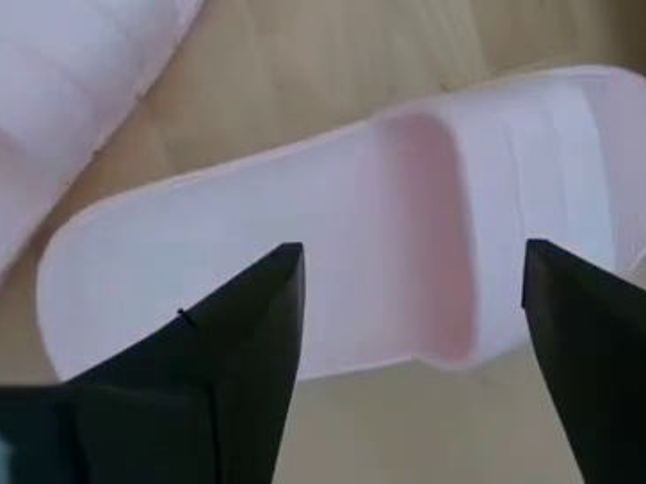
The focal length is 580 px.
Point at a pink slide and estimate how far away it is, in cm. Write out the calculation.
Location: (415, 196)
Edge pixels: (335, 131), (393, 361)
Size in the image = sqrt((393 - 335)^2 + (361 - 131)^2) = 237 px
Real size ≈ 8.9 cm
Depth = focal length * real size / size in the image = 580 * 8.9 / 237 = 21.8 cm
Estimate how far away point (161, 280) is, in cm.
19.9
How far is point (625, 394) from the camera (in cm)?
7.2
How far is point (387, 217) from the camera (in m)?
0.209
